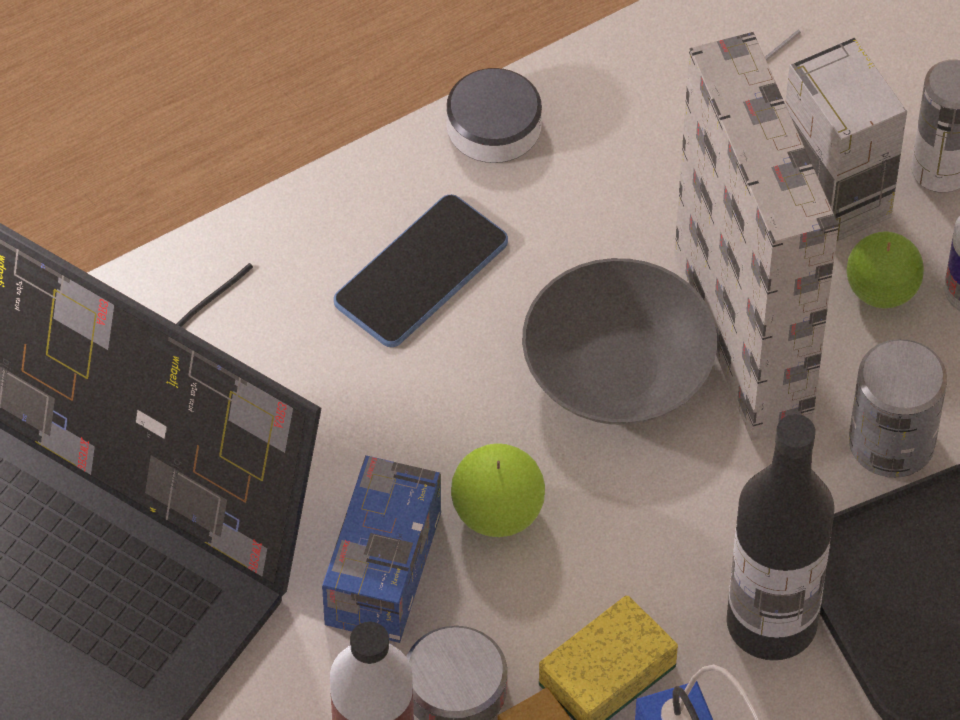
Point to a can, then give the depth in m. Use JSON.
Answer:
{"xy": [494, 115], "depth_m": 3.653}

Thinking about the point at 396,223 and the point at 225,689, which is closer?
the point at 225,689

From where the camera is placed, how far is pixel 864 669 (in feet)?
11.127

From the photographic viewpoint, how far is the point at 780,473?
3.197m

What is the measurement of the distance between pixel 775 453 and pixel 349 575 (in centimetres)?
39.3

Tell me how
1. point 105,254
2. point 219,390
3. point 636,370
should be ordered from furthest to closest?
point 105,254, point 636,370, point 219,390

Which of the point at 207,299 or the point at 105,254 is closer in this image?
the point at 207,299

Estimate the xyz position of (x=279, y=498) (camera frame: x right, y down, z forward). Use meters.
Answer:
(-0.163, 0.113, 3.352)

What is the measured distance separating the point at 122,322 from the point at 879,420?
0.632 meters

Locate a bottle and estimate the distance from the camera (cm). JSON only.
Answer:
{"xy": [781, 549], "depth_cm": 324.5}

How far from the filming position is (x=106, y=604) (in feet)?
11.195

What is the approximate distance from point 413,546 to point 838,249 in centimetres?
50.6

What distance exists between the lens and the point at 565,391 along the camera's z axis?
3.526 m

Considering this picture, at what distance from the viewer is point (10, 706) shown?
336.2 cm

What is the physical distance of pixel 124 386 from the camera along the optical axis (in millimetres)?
3384

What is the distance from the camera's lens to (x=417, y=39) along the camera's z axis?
4.567m

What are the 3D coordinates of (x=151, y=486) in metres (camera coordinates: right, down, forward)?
(-0.274, 0.105, 3.434)

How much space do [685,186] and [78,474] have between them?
1.869 feet

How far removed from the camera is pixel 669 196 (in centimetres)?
364.9
